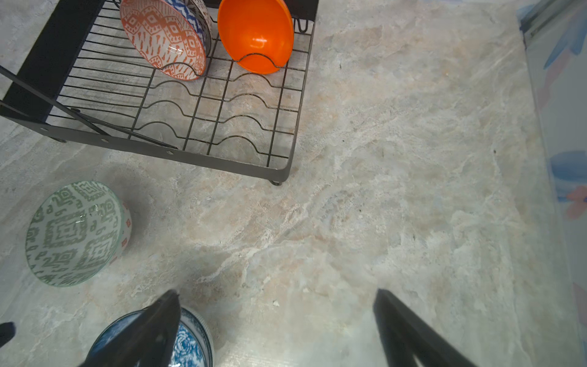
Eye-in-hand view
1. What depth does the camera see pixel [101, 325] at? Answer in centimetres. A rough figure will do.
28
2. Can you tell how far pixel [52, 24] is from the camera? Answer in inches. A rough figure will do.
13
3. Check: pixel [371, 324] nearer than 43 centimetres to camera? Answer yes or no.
yes
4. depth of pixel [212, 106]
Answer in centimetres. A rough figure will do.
35
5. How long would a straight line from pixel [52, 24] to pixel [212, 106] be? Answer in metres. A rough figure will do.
0.27
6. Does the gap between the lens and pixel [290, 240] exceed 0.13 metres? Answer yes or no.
yes
